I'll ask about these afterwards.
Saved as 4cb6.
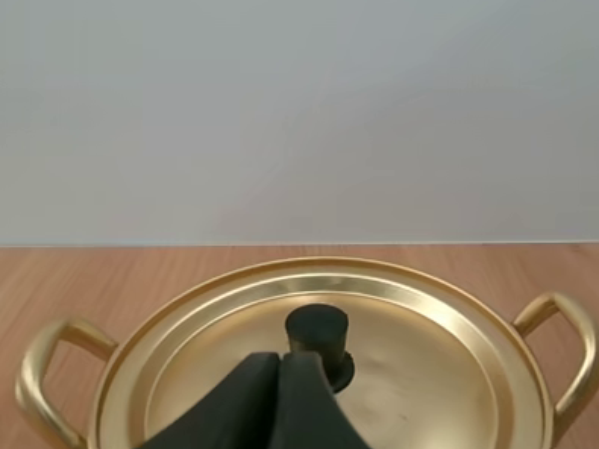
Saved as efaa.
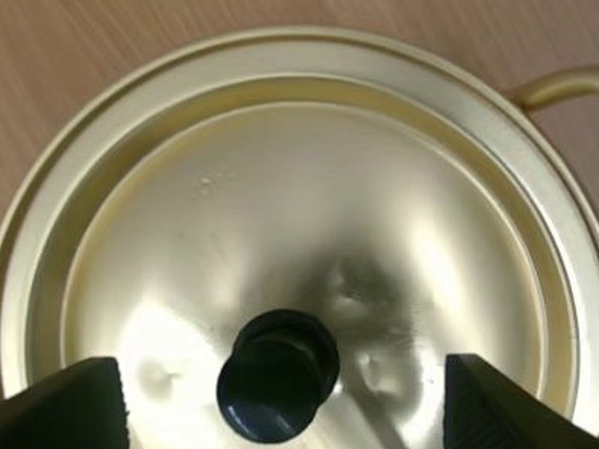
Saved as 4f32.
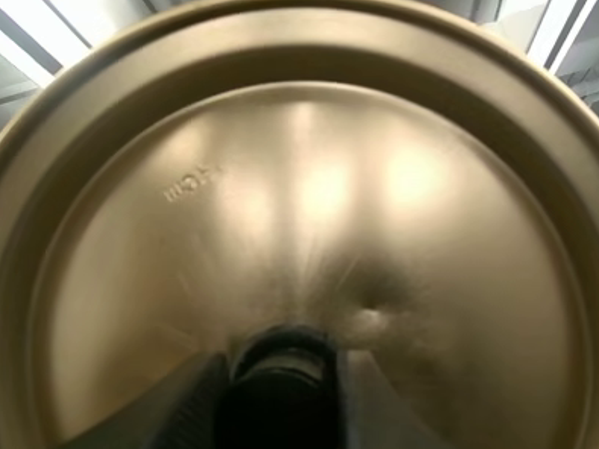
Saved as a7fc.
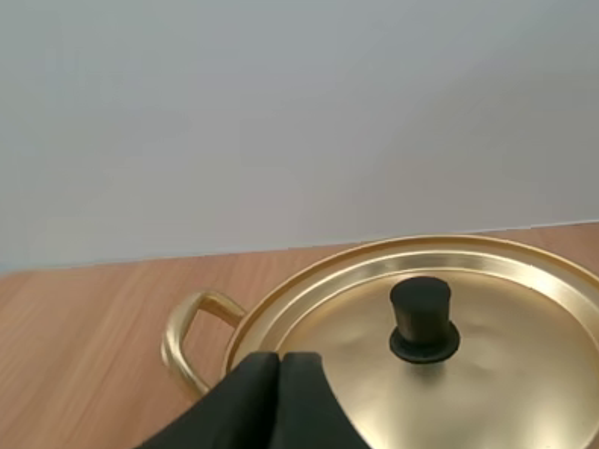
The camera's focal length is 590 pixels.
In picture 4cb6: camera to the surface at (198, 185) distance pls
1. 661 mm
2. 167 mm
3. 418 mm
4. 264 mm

3. 418 mm

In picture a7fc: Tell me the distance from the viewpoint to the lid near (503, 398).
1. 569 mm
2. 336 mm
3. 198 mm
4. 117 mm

3. 198 mm

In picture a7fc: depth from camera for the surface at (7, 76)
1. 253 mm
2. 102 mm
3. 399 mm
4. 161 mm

3. 399 mm

